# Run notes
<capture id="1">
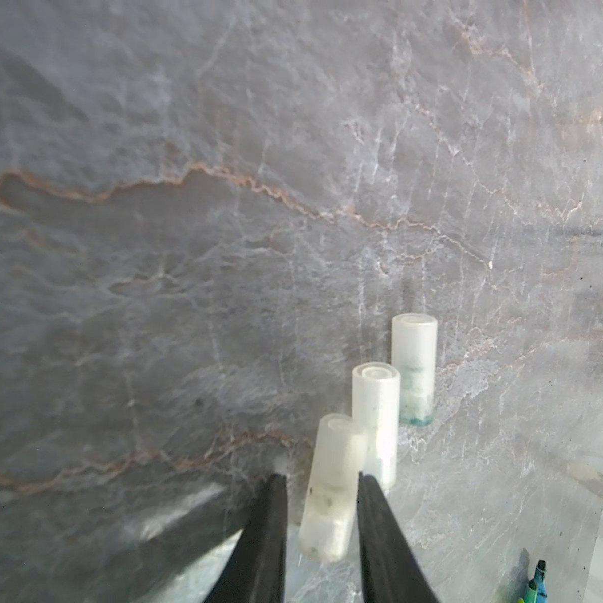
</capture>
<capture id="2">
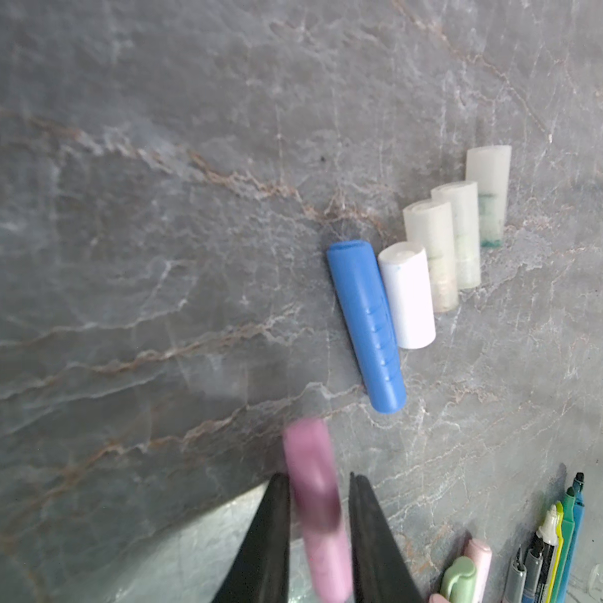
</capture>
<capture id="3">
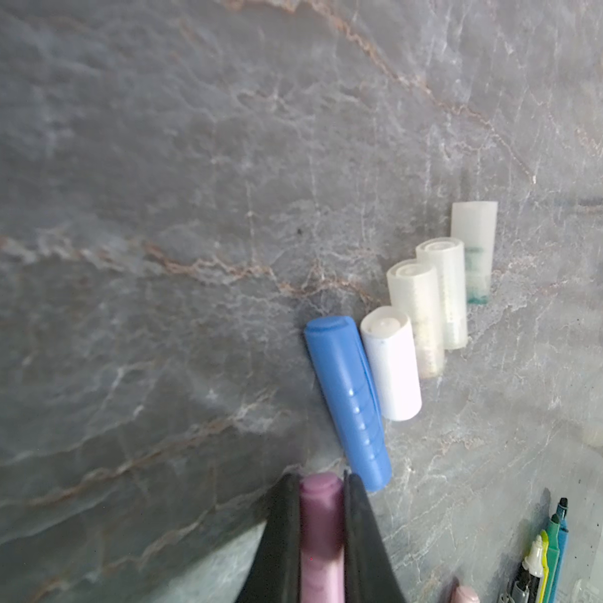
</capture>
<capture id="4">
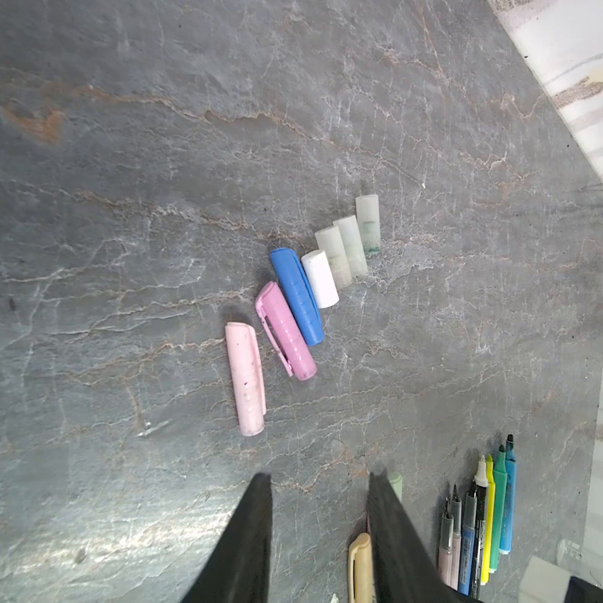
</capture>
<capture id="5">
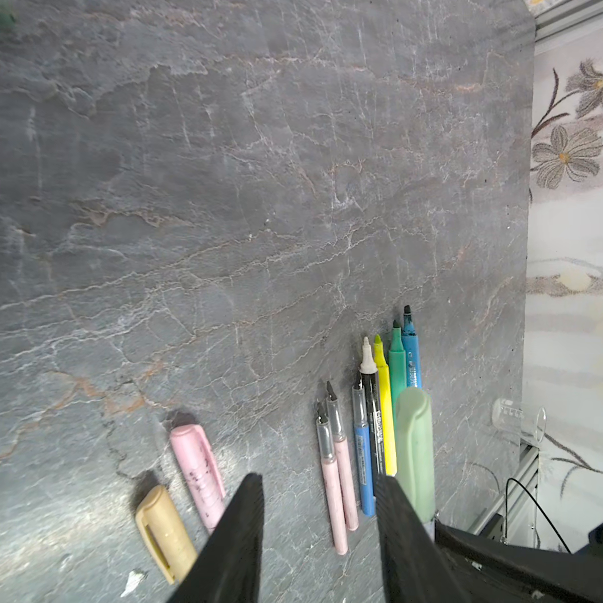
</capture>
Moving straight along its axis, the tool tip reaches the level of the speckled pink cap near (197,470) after 5.8 cm.
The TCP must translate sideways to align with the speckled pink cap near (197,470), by 6.3 cm to the left.
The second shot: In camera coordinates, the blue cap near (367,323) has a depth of 10.1 cm.
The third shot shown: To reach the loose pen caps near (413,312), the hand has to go right.
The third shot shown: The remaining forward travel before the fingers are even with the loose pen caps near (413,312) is 3.2 cm.
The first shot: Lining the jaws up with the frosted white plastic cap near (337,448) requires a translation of 0.5 cm to the right and 0.9 cm up.
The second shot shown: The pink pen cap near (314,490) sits 9.3 cm from the camera.
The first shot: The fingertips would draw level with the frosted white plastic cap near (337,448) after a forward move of 0.6 cm.
